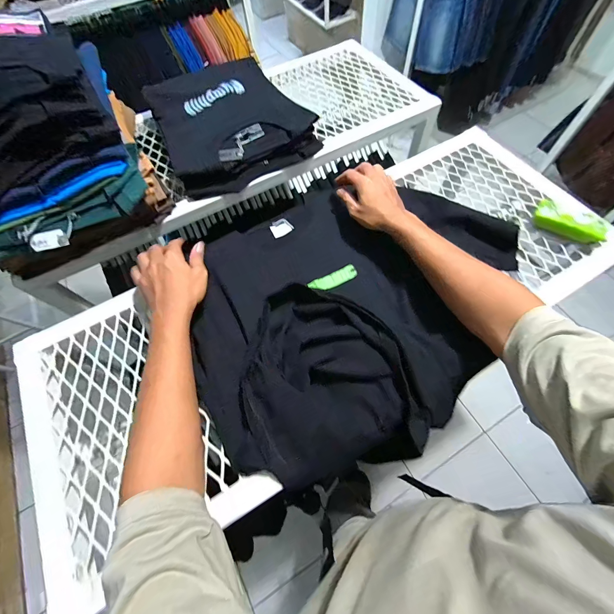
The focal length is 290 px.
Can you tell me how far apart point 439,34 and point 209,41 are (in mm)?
1184

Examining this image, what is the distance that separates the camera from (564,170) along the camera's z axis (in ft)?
4.192

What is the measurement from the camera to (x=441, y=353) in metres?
0.416

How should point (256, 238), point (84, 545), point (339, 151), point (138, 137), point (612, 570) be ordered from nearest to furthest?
point (612, 570), point (84, 545), point (256, 238), point (138, 137), point (339, 151)

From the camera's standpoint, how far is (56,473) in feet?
1.342

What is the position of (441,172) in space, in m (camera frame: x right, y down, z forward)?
(0.282, -0.285, 0.592)

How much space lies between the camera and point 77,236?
1.696 ft

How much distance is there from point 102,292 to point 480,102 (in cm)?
247.0

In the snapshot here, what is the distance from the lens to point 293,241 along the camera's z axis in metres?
0.541

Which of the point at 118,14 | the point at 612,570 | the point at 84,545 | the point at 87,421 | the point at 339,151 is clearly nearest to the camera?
the point at 612,570

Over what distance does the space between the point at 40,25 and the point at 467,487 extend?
1.938 meters

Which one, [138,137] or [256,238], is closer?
[256,238]

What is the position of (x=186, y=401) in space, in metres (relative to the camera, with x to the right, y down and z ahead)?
(-0.142, 0.110, 0.355)

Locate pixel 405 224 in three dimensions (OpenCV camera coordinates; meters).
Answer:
(0.149, -0.126, 0.432)

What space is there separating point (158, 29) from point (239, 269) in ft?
5.051

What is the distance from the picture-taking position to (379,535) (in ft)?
1.242

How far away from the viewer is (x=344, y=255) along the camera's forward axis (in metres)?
0.526

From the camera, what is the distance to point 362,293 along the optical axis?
0.487 metres

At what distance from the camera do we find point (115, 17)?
4.085ft

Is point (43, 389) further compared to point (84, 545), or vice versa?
point (43, 389)

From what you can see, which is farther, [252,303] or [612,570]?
[252,303]

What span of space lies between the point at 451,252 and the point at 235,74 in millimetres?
707

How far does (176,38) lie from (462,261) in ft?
5.623
